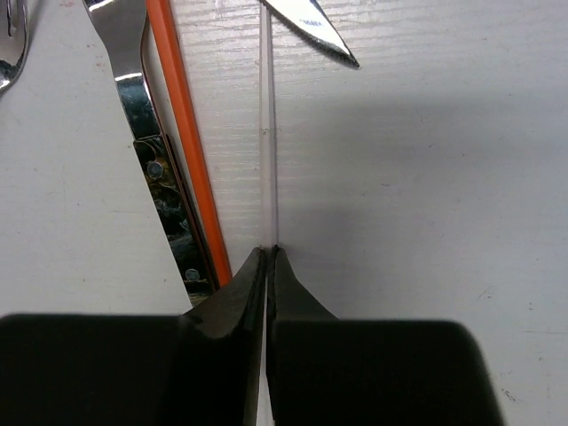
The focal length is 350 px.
The distance between the camera and pixel (474, 143) comes out to 0.125 meters.
The distance of pixel (148, 155) from pixel (254, 235) is about 0.052 meters.
Of pixel (241, 78) and pixel (254, 235), the lower depth value goes to pixel (241, 78).
Comparing pixel (548, 82) with pixel (88, 270), the nearer to the camera is pixel (548, 82).
Pixel (148, 155) has a depth from the camera of 0.128 meters.
The 3D distance between pixel (241, 78) and pixel (302, 115) comes to 0.026 meters.
